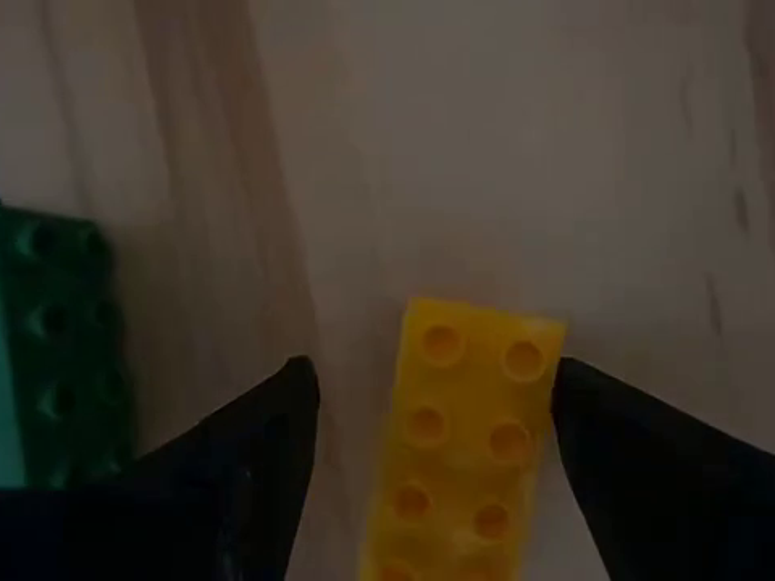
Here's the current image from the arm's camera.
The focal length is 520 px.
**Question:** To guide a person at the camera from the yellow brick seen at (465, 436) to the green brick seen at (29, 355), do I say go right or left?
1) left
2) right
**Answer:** 1)

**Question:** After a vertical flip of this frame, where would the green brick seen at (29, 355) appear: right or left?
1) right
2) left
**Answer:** 2)

